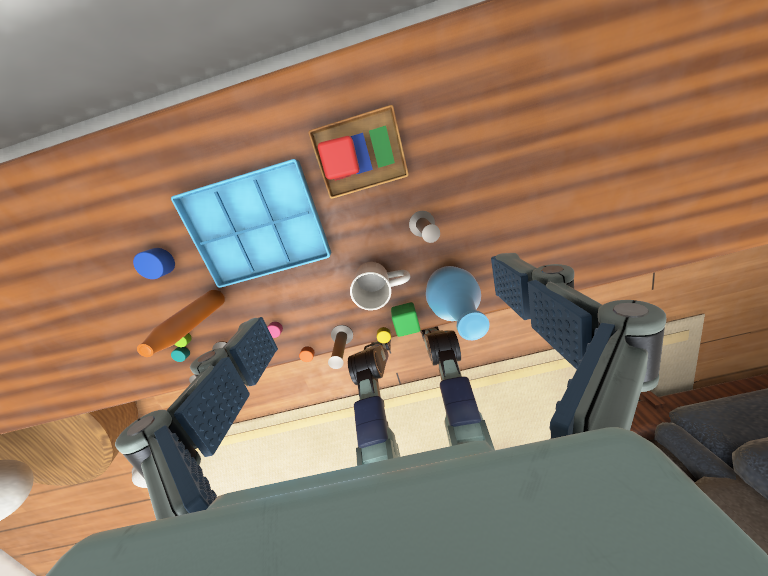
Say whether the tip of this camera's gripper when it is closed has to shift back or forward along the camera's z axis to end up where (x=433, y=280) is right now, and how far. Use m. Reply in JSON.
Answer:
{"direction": "forward", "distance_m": 0.297}

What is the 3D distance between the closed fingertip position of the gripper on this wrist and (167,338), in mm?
370

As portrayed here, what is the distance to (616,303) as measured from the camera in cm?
9.2

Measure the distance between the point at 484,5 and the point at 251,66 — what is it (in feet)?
2.81

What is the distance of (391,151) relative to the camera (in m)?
0.42

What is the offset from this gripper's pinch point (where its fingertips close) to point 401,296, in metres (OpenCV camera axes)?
(0.037, 0.006, 0.366)

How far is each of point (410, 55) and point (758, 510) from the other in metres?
1.80

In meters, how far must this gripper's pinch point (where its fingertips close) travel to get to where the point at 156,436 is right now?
0.11

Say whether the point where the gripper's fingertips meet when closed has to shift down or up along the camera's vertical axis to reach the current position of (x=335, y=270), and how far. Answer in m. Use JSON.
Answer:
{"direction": "up", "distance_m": 0.042}

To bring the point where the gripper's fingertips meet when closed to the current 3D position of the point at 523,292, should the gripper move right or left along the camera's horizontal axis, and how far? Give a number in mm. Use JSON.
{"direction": "right", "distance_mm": 68}

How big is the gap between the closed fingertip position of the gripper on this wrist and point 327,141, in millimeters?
319

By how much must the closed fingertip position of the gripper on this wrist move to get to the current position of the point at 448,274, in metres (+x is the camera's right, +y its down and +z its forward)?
(0.106, -0.032, 0.282)

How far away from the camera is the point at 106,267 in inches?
19.86

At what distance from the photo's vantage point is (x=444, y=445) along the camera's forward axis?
168.7 centimetres

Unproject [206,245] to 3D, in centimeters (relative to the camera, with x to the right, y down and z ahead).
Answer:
(-30.6, -7.3, 48.8)

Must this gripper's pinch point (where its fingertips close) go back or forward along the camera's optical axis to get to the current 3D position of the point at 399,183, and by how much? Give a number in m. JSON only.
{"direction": "forward", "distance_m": 0.293}

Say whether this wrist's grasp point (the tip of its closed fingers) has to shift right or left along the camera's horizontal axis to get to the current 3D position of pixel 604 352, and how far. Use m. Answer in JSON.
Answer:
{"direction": "right", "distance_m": 0.063}

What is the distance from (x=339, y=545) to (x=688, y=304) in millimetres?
2020

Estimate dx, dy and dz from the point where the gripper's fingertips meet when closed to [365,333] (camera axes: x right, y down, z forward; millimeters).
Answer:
(-34, 80, 394)

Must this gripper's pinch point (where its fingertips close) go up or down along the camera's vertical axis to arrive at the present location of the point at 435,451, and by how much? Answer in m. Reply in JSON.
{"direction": "down", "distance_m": 0.019}
